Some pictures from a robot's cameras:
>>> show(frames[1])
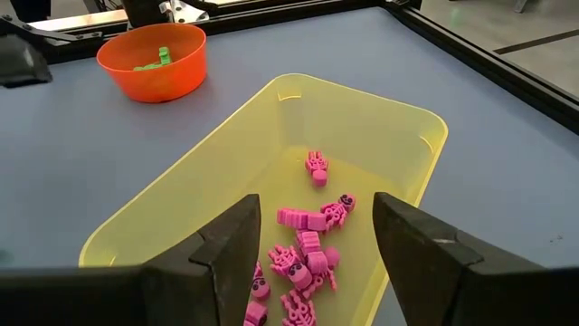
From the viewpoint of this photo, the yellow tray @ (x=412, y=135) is 20.4 cm away.
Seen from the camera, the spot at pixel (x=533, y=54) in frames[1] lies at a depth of 203.7 cm.
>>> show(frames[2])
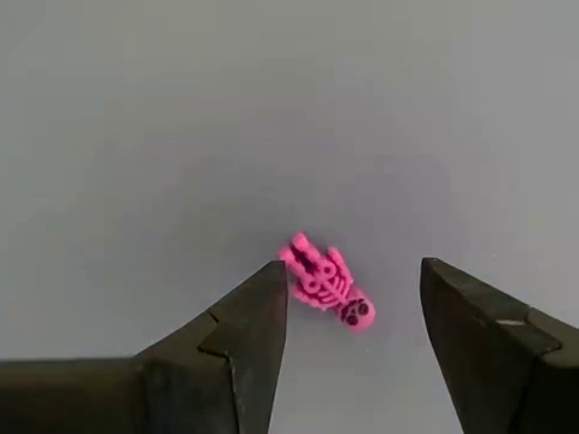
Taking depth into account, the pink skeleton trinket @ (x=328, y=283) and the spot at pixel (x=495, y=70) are 9.0 cm apart.
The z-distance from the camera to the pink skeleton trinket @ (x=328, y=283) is 11.8 cm.
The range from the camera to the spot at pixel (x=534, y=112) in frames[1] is 28.7 cm.
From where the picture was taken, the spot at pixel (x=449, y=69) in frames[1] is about 35.0 cm away.
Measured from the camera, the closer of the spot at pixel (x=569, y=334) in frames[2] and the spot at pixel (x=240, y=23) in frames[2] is the spot at pixel (x=569, y=334) in frames[2].
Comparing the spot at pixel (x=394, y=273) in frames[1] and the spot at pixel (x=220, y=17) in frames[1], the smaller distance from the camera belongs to the spot at pixel (x=394, y=273) in frames[1].
